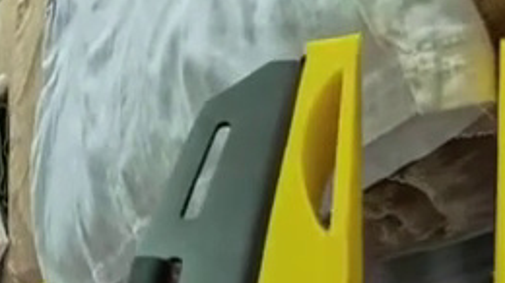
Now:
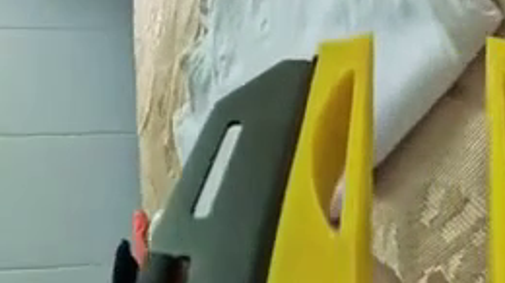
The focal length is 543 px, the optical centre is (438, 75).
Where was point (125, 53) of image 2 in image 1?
out of view
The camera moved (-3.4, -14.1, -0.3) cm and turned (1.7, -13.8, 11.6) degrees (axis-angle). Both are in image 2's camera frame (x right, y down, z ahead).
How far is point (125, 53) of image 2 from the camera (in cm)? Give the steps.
Match in image 1: out of view, so can't triangulate
Depth ≈ 297.3 cm
